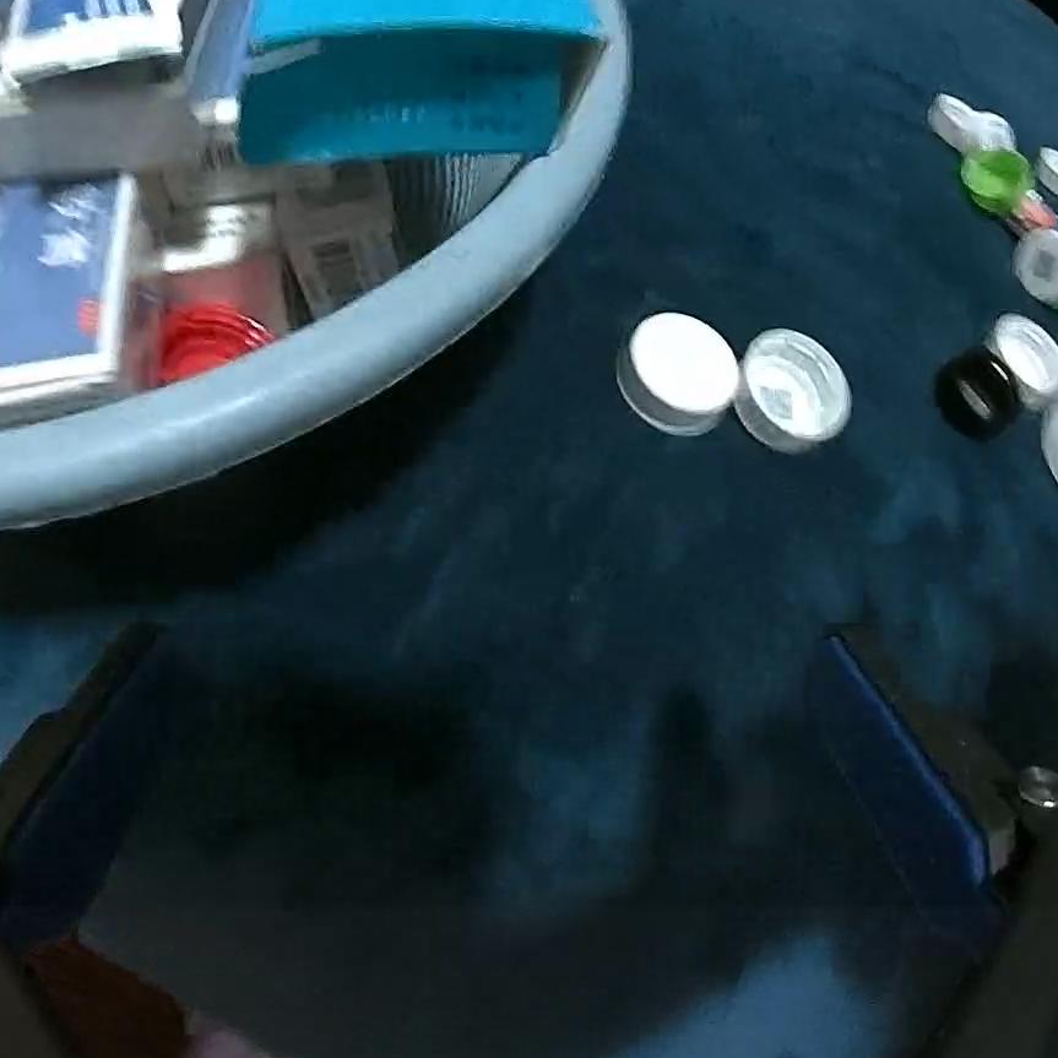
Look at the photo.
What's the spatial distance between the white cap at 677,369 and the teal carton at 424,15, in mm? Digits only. 110
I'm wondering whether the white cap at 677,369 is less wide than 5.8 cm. Yes.
